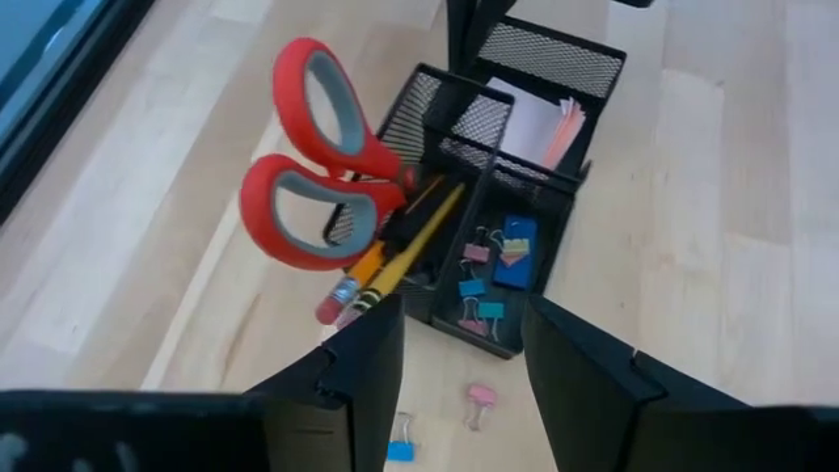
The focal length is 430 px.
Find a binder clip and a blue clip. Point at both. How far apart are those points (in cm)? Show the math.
Binder clip: at (479, 392), depth ≈ 25.1 cm
Blue clip: at (490, 308), depth ≈ 26.8 cm
Difference across the image ≈ 4.8 cm
Depth difference = 26.8 - 25.1 = 1.7 cm
Total distance = sqrt(difference across the image^2 + depth difference^2) = sqrt(4.8^2 + 1.7^2) = 5.1 cm
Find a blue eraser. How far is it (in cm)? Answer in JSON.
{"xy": [511, 275], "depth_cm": 27.1}
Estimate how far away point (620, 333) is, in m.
0.27
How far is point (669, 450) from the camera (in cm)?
5.1
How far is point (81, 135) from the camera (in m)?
0.32
